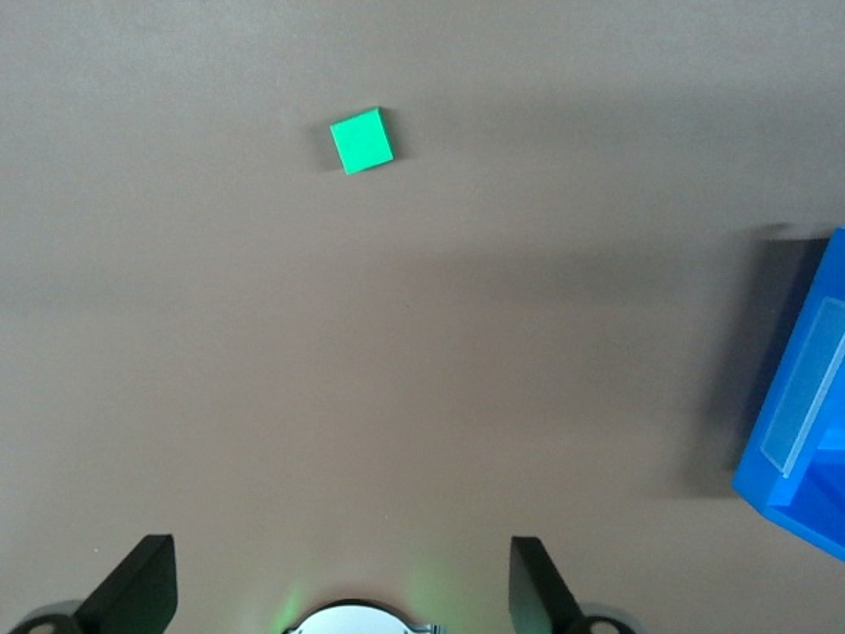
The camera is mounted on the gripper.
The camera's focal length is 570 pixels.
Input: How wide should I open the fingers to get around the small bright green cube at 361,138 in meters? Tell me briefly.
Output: Probably around 0.035 m.
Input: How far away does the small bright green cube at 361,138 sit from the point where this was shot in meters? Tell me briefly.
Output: Depth: 0.390 m.
